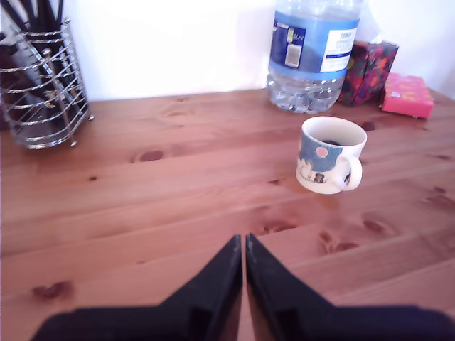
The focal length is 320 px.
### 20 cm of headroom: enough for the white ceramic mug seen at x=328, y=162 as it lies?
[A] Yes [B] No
A

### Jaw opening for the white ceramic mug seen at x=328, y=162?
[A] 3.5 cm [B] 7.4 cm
B

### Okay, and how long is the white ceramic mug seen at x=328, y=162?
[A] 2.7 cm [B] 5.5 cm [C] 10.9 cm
C

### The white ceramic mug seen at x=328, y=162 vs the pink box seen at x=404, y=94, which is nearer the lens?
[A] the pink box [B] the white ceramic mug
B

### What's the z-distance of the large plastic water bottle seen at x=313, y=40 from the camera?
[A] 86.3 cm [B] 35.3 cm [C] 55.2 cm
C

